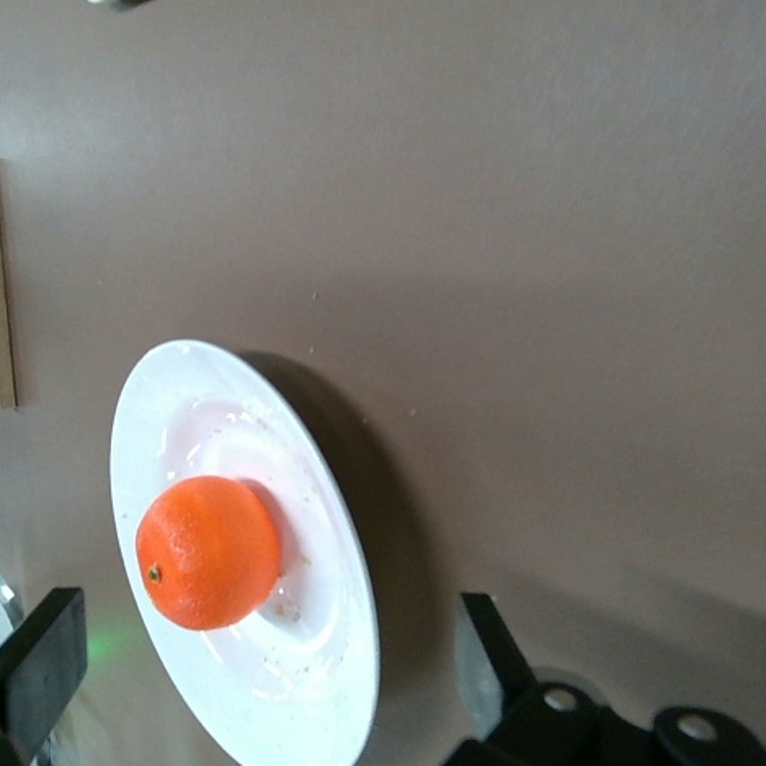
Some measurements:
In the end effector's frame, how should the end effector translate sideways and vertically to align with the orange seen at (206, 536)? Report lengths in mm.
38 left and 26 down
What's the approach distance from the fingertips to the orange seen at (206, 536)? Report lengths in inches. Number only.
4.6
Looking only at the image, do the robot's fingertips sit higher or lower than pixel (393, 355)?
lower
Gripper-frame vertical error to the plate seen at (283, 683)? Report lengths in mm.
113 down
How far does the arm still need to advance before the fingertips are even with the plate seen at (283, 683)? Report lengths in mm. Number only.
143
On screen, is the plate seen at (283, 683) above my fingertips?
no
